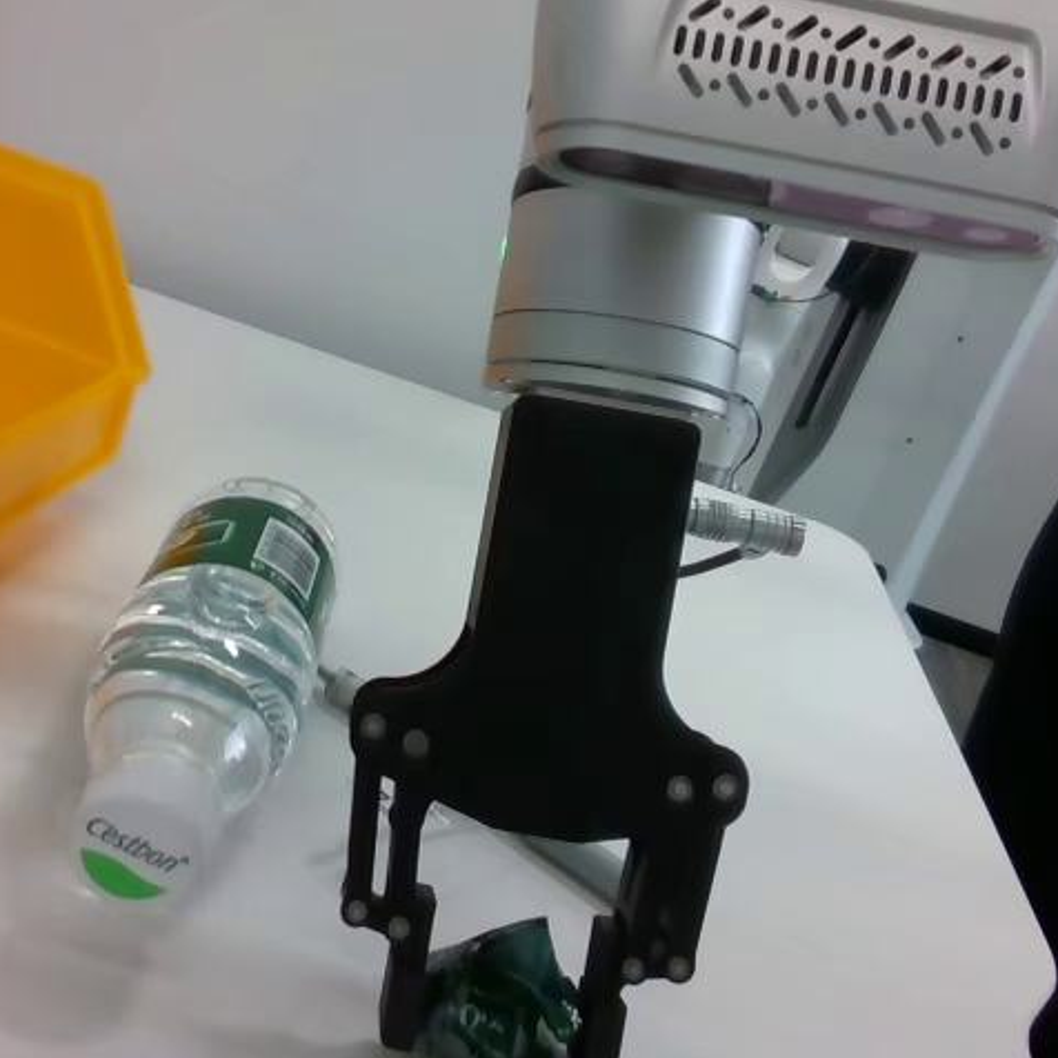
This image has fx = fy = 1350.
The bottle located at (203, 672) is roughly 5.6 centimeters across.
